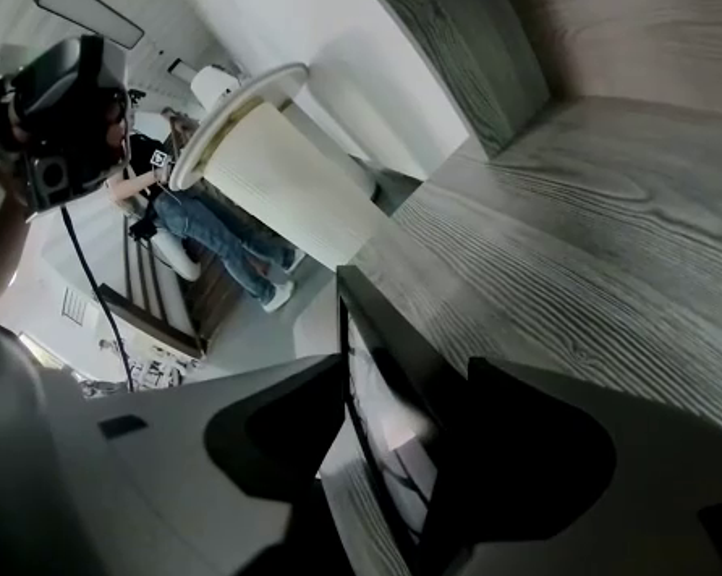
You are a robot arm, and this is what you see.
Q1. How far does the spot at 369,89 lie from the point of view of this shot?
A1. 60.0 cm

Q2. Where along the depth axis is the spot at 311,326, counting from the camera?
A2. 31.7 cm

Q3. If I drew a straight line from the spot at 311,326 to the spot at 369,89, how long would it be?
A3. 71.0 cm

